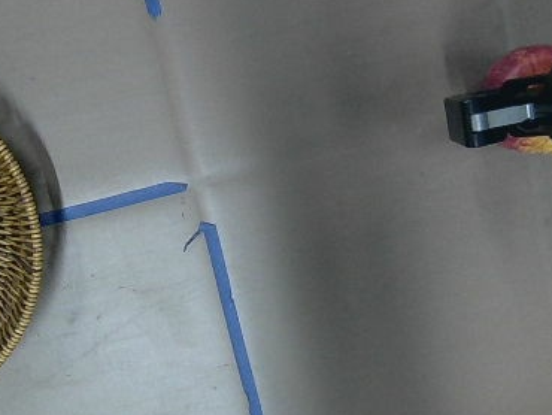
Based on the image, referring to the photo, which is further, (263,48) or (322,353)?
(322,353)

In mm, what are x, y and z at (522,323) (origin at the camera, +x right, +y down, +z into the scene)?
(189, 89, 545)

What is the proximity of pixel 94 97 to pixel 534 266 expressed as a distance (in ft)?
1.144

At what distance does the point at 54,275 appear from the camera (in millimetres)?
506

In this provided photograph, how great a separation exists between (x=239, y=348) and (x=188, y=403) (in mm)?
60

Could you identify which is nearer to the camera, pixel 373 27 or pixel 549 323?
pixel 373 27

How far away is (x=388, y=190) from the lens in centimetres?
52.0

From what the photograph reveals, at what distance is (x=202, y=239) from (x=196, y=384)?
4.46 inches

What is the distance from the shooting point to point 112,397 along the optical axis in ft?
1.717

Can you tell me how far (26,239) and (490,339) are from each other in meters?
0.357

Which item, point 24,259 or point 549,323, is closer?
point 24,259

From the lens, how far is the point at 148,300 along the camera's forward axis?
1.686 ft

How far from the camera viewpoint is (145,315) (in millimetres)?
515

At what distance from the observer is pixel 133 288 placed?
0.512 m

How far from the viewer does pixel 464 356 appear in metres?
0.547

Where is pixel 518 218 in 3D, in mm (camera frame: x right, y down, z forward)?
(179, 9, 530)

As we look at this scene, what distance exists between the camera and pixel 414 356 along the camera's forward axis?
0.541 meters

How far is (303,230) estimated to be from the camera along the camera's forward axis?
1.699 ft

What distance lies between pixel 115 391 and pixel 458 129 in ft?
1.040

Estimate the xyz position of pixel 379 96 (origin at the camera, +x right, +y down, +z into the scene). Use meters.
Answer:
(0.073, -0.079, 0.508)

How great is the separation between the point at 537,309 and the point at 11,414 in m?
0.413
